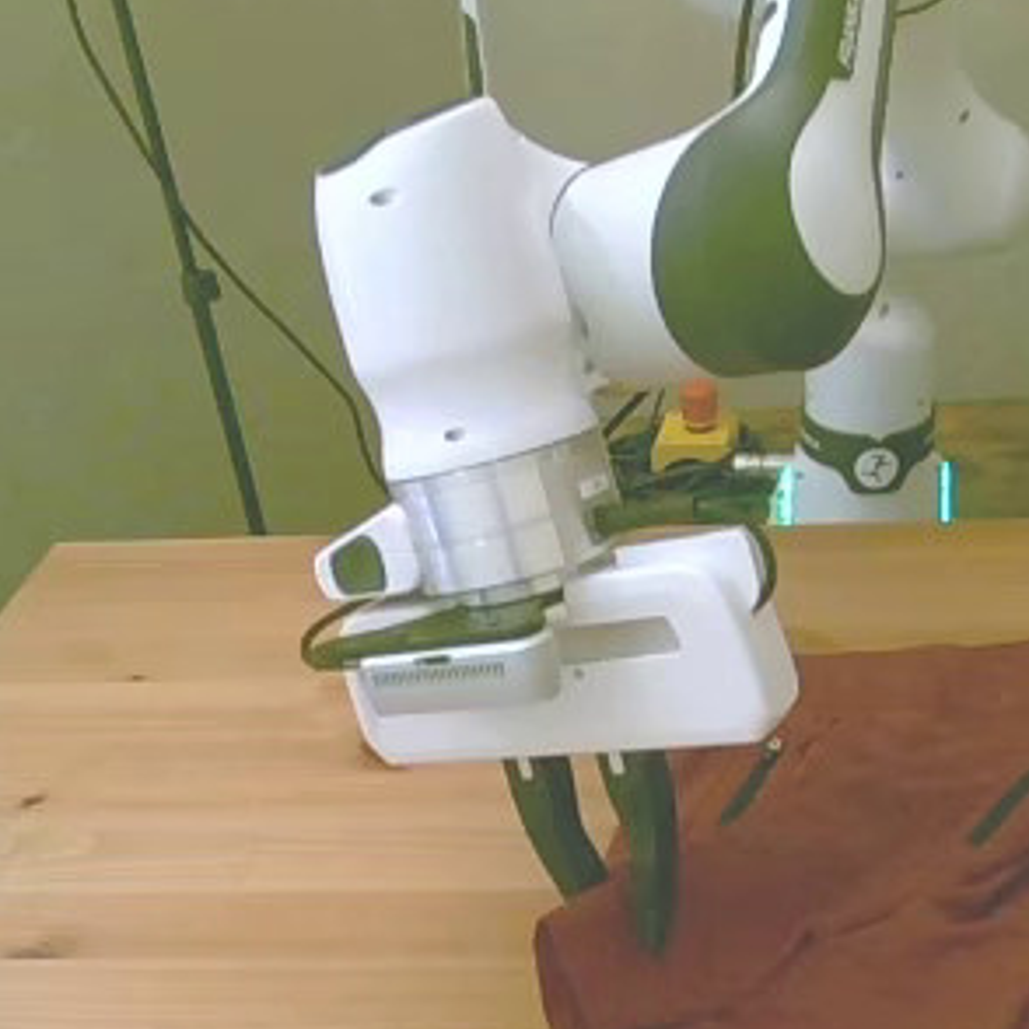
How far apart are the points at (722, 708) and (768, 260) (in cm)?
16.4
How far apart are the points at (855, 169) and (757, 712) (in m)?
0.207
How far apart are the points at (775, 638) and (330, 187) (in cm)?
23.3
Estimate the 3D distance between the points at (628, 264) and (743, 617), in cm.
14.2
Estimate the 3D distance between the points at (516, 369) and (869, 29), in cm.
20.9
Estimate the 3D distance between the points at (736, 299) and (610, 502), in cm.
9.3
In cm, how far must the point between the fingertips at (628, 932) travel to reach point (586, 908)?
2.1
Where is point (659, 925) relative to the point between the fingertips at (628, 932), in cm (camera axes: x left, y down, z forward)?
-1.4, -0.7, -2.0
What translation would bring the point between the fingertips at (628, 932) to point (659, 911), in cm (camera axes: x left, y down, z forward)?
-1.4, -1.3, -2.1
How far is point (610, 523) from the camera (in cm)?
53.2
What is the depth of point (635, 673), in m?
0.535
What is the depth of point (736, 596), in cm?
51.4
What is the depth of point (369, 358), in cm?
51.4
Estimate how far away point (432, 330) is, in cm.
49.8
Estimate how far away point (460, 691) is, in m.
0.581
